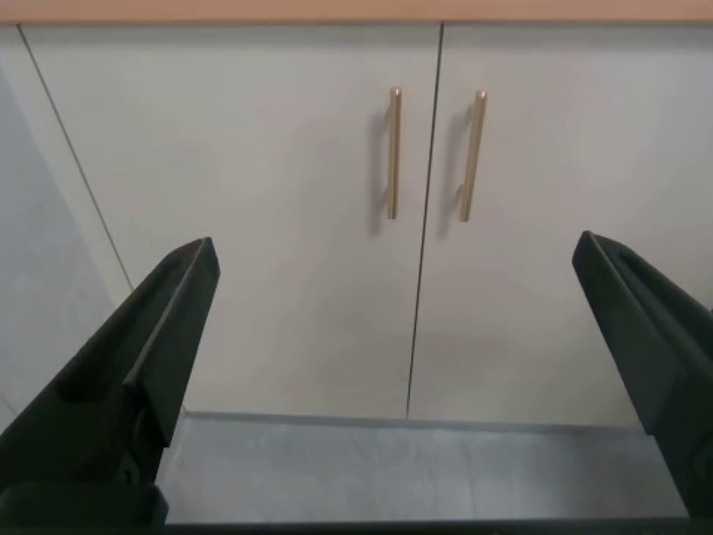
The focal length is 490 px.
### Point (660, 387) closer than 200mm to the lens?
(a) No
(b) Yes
(b) Yes

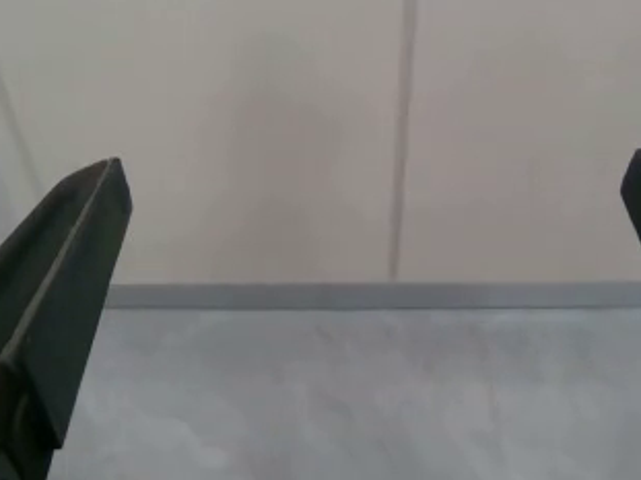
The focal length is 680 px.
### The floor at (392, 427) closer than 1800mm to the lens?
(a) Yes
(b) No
(a) Yes

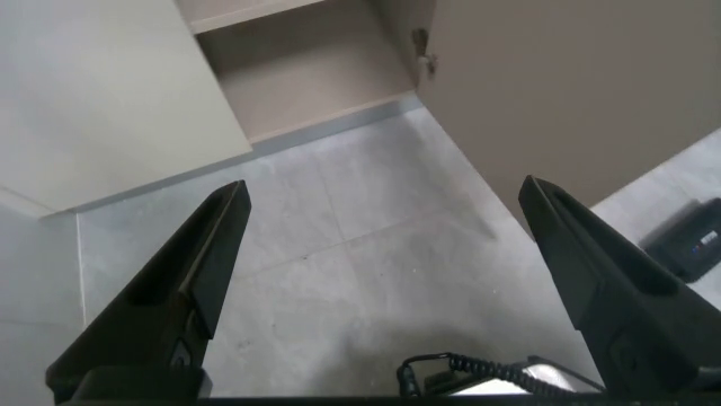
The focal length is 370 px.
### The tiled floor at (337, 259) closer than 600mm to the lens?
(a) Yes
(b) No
(b) No

